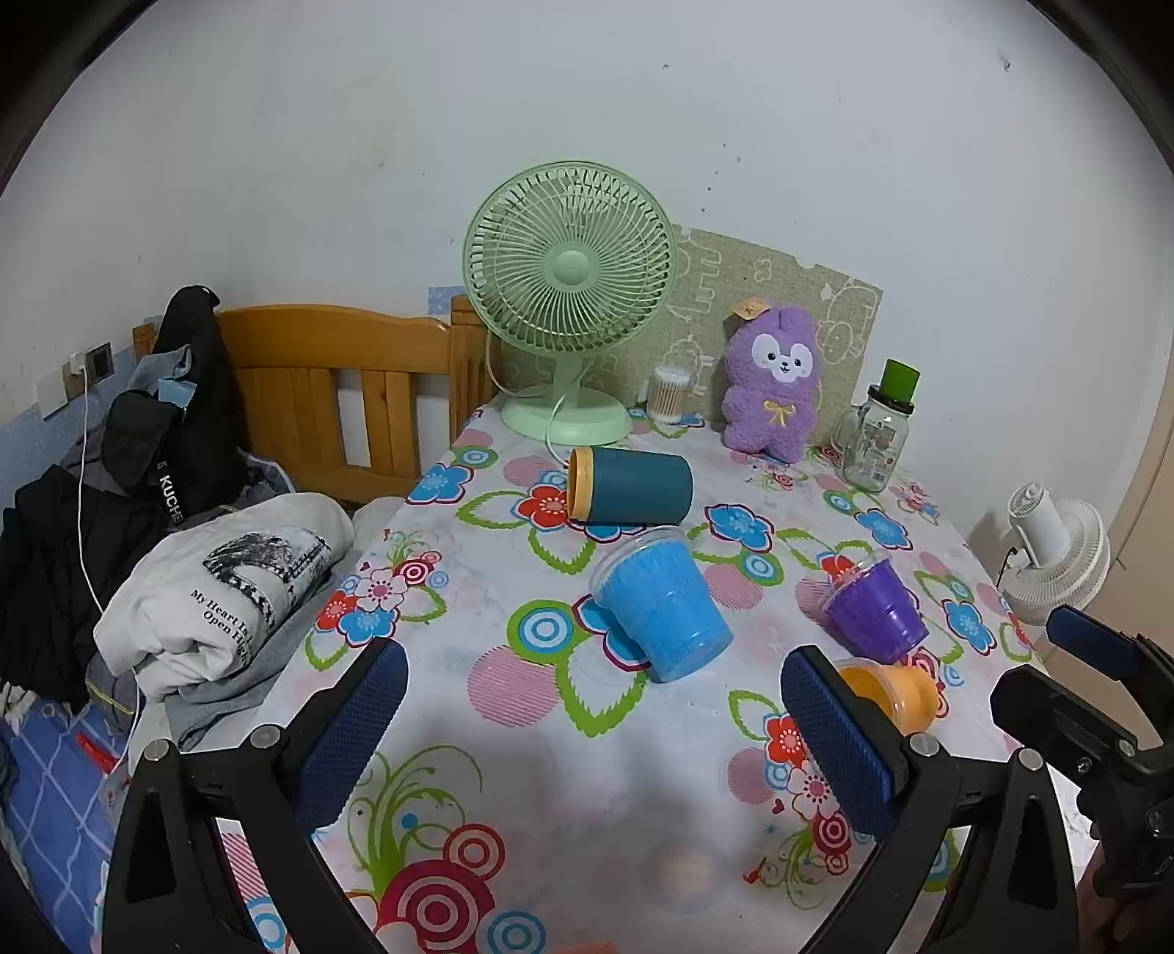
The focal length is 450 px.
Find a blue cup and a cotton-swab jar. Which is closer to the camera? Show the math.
Blue cup: at (650, 584), depth ≈ 27.0 cm
Cotton-swab jar: at (670, 382), depth ≈ 61.2 cm
Depths: 27.0 < 61.2
Closer to the camera: blue cup
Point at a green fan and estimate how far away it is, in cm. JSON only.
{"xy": [569, 249], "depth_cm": 37.6}
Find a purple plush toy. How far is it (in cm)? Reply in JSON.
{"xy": [772, 356], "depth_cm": 54.4}
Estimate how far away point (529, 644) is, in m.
0.288
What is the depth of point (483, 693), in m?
0.252
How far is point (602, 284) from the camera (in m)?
0.402
